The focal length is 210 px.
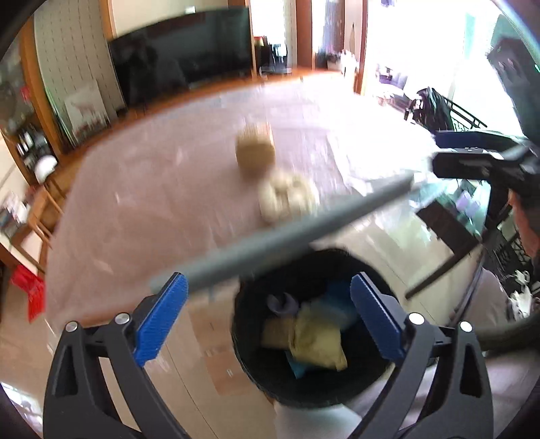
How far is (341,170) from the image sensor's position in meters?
0.23

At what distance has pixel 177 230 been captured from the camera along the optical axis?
0.19 meters

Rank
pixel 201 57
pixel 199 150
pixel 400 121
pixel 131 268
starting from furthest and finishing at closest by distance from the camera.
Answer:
pixel 201 57 → pixel 400 121 → pixel 199 150 → pixel 131 268

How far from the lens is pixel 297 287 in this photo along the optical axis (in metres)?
0.34

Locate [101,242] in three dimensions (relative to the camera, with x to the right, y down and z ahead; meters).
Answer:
(-0.191, 0.025, 0.181)

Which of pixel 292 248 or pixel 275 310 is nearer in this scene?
pixel 292 248

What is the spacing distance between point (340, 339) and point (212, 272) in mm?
293

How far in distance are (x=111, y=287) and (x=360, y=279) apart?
206 millimetres

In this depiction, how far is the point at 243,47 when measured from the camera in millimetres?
1357

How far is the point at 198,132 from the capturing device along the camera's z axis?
12.33 inches

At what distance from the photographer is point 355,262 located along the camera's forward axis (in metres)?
0.27

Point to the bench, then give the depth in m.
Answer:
(152, 209), 0.207 m

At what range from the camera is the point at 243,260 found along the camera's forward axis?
0.15 metres

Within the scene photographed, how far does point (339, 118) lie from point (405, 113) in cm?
152.8

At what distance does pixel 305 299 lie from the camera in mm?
355

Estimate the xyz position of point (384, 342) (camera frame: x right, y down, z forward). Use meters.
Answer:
(0.047, 0.049, 0.063)

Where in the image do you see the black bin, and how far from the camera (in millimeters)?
(251, 361), 235 millimeters

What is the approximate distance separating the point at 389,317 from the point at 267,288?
9.90 inches

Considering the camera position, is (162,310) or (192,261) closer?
(162,310)
